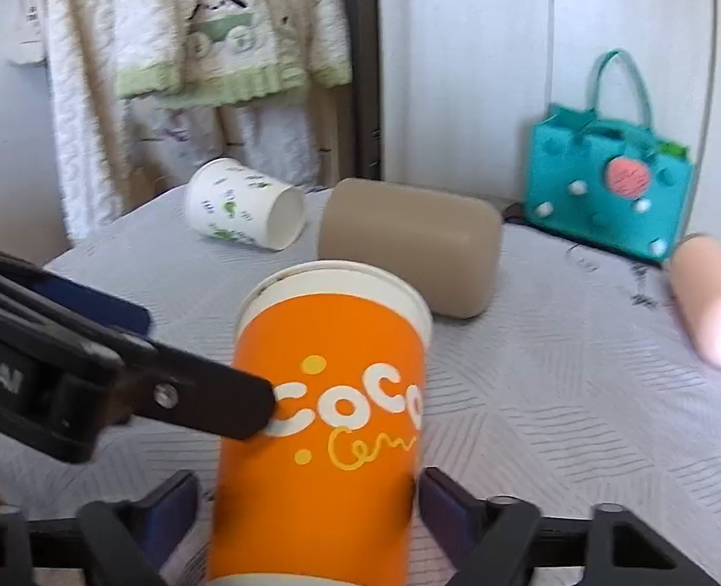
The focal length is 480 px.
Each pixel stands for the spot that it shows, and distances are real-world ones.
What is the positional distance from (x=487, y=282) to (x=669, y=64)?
0.87 meters

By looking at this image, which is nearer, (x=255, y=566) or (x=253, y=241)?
(x=255, y=566)

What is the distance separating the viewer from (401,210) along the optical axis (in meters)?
0.29

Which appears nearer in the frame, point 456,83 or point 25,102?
point 456,83

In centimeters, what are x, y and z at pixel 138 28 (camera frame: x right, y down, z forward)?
(-32.1, -42.6, 61.7)

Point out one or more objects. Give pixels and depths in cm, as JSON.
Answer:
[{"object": "orange cup", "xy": [323, 437], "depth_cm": 12.4}, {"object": "tan cylinder", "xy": [407, 247], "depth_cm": 28.5}, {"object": "white printed cup", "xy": [244, 204], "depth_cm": 36.2}, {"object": "pink bottle", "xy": [716, 304], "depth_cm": 26.8}]

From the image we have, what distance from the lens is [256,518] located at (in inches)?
4.18

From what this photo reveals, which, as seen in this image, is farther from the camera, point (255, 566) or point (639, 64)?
point (639, 64)

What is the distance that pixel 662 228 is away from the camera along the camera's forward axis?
0.75m

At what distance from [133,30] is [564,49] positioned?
780 mm

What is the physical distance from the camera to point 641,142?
0.71 m

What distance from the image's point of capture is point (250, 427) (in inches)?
4.74

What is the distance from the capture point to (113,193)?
3.009ft

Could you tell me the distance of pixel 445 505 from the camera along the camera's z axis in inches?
4.12

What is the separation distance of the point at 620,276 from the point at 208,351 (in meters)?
0.34

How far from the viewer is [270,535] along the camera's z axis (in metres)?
0.10

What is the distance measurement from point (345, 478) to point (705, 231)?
111.2cm

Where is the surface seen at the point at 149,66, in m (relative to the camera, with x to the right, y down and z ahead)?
(-0.305, -0.360, 0.636)
